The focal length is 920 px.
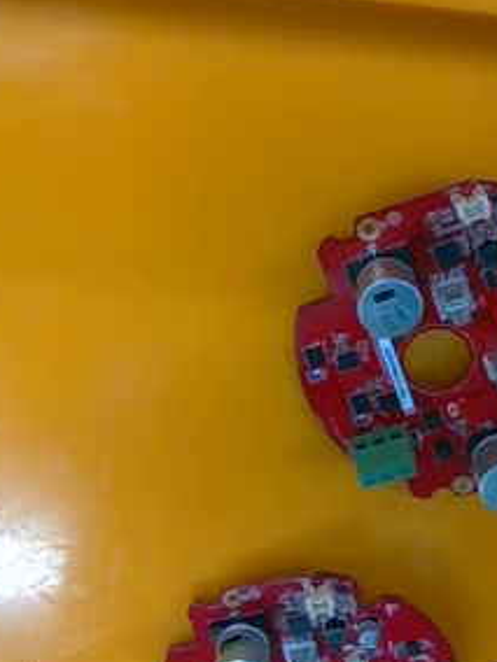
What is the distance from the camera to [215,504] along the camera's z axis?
27.2 centimetres

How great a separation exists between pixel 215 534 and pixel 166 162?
0.114 meters

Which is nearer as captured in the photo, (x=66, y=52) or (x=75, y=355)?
(x=66, y=52)

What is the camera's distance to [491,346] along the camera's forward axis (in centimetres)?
24.6

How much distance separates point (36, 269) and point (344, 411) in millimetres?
93

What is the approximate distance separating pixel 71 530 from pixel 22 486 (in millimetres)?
20

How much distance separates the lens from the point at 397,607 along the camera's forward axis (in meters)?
0.279

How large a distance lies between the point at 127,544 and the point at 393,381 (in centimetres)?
9.2

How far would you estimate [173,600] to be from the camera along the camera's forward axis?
285mm

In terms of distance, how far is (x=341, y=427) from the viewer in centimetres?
26.1

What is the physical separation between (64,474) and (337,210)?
10.7 cm

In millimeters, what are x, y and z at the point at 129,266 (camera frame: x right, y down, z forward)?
(-31, -17, 239)

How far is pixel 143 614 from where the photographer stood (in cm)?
28.6

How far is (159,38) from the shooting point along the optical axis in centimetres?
21.5

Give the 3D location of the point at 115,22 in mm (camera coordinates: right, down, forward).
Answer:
(-32, -73, 213)

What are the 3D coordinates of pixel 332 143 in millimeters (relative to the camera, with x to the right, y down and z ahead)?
(21, -48, 230)

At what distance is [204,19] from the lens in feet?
0.704

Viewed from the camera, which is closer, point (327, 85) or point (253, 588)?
point (327, 85)

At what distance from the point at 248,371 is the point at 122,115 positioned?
78 millimetres

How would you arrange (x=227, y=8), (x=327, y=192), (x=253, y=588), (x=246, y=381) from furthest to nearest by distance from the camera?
(x=253, y=588)
(x=246, y=381)
(x=327, y=192)
(x=227, y=8)

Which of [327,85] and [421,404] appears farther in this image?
[421,404]

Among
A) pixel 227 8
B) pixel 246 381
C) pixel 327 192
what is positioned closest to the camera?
pixel 227 8

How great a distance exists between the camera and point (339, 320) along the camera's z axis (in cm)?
24.6
